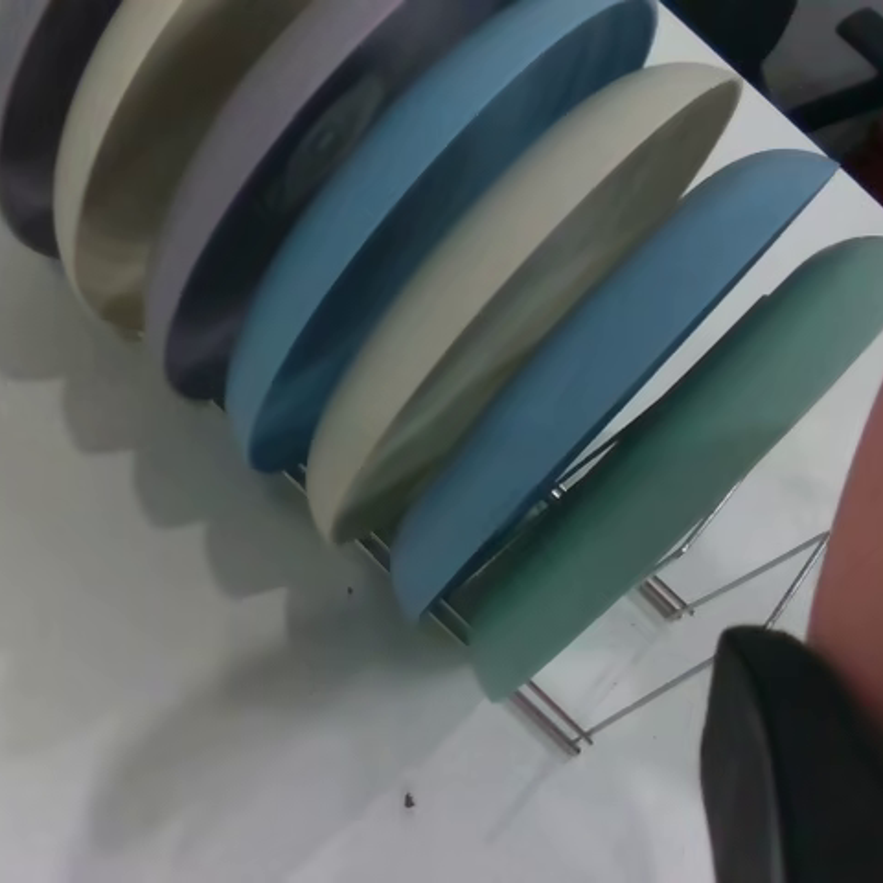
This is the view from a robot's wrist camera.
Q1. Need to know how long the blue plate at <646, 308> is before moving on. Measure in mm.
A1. 166 mm

